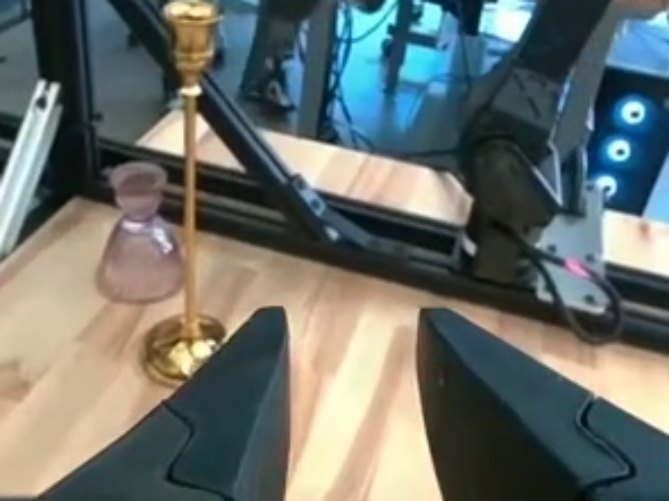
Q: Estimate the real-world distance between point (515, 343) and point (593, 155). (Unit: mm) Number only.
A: 1681
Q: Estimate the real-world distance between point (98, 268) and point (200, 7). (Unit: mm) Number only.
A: 259
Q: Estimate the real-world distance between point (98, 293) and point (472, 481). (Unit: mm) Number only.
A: 495
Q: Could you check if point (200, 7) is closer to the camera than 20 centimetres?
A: no
